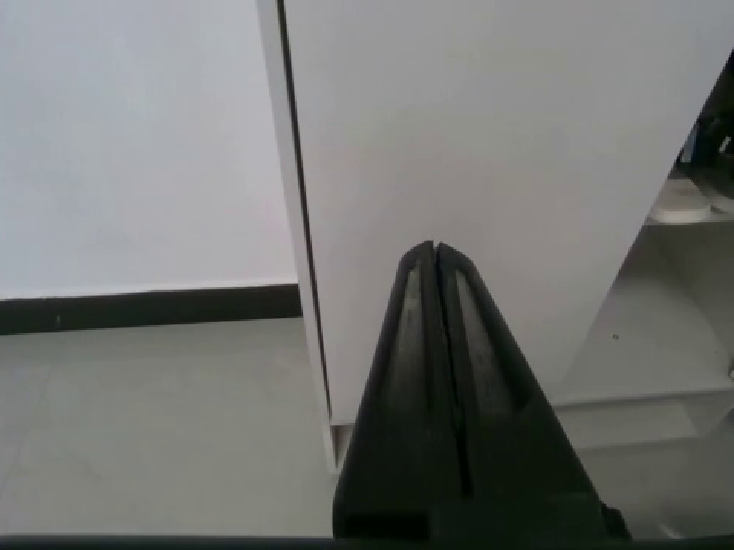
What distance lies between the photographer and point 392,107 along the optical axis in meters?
0.275

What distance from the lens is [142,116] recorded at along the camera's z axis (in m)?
0.563

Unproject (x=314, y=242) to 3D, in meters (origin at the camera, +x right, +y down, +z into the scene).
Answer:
(-0.036, -0.022, 0.337)

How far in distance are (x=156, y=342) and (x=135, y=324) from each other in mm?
44

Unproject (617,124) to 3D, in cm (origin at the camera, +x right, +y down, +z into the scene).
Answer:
(15.2, -9.2, 29.5)

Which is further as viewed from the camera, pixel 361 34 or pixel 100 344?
pixel 100 344

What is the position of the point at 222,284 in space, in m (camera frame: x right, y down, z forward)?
(-0.212, 0.015, 0.738)

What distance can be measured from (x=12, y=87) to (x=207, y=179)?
208 millimetres

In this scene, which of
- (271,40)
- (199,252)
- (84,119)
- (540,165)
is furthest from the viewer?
(199,252)

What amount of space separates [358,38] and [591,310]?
303 mm

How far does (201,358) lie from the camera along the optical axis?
0.739 meters

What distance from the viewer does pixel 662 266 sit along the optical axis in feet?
2.202

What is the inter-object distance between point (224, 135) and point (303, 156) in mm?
333

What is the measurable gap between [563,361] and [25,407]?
704 mm

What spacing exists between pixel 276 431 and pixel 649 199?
0.534 metres

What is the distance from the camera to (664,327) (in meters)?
0.615

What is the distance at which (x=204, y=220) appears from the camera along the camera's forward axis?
663 millimetres

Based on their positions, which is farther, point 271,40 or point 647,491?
point 647,491

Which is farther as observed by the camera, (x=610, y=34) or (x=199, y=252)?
(x=199, y=252)

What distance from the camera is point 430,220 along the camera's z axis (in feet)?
1.098

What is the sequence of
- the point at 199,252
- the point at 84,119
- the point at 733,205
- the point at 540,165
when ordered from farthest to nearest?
the point at 199,252
the point at 84,119
the point at 733,205
the point at 540,165

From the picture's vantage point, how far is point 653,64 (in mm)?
270

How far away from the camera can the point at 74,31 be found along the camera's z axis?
503mm
